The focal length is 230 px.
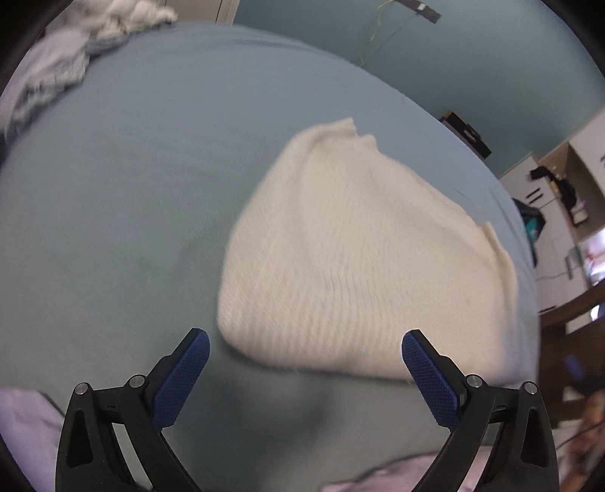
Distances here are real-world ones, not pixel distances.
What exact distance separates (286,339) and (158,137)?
29.9 cm

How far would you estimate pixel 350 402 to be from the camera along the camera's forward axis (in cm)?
19.6

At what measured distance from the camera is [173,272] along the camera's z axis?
0.630 ft

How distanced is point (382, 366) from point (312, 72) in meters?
0.624

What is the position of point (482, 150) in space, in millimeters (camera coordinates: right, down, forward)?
(1244, -787, 1160)

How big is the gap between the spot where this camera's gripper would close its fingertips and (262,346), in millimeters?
63

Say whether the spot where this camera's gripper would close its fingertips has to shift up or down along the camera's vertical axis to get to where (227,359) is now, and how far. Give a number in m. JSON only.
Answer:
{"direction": "down", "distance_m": 0.049}

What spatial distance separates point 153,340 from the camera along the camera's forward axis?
0.164 m

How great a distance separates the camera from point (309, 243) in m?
0.222

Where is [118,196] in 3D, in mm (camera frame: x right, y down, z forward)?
(-215, -73, 191)

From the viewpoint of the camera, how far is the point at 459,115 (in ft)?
3.714

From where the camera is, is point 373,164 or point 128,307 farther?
point 373,164

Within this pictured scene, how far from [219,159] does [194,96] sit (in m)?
0.171

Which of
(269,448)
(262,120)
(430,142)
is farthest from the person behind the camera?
(430,142)

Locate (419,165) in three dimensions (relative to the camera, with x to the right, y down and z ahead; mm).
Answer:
(229, -196, 407)

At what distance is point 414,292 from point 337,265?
4.15 inches

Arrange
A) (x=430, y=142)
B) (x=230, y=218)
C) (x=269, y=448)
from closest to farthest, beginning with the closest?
(x=269, y=448)
(x=230, y=218)
(x=430, y=142)

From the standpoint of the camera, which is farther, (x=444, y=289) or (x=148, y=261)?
(x=444, y=289)

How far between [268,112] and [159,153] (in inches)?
7.32

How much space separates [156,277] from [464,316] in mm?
387

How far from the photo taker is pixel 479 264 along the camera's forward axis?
0.347 meters

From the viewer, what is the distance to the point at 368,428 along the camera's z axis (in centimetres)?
19.0

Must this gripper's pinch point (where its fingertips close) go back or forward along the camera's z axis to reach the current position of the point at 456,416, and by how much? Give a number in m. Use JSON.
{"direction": "back", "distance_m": 0.076}

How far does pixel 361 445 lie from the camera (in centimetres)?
18.0

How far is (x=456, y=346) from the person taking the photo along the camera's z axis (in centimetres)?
24.4

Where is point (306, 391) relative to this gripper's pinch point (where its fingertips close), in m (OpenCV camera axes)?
(-0.001, 0.084, 0.059)

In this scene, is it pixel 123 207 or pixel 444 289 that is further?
pixel 444 289
